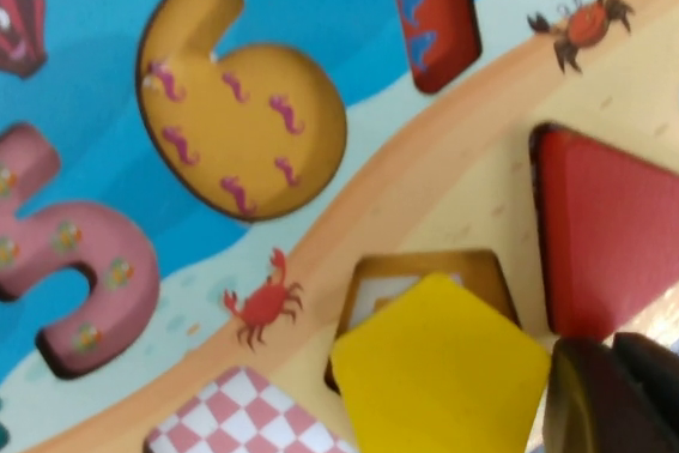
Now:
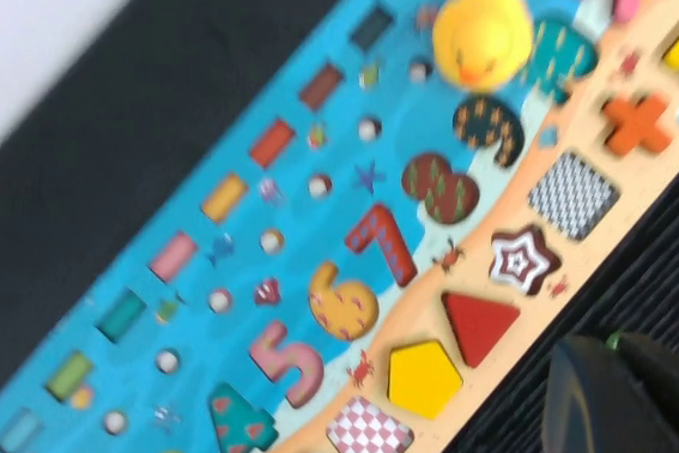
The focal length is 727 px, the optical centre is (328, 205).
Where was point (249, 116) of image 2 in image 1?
out of view
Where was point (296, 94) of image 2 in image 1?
out of view
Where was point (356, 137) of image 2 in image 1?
out of view
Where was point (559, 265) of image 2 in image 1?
out of view
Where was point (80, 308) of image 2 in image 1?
out of view
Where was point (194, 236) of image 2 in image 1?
out of view
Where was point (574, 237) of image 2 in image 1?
out of view
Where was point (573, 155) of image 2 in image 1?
out of view
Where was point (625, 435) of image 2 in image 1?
on the gripper
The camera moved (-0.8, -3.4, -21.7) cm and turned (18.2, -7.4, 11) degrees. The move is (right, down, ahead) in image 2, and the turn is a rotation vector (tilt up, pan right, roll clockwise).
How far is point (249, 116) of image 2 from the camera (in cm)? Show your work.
Match in image 1: out of view, so can't triangulate
Estimated depth ≈ 35.7 cm
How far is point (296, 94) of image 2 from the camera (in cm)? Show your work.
Match in image 1: out of view, so can't triangulate
Estimated depth ≈ 35.8 cm
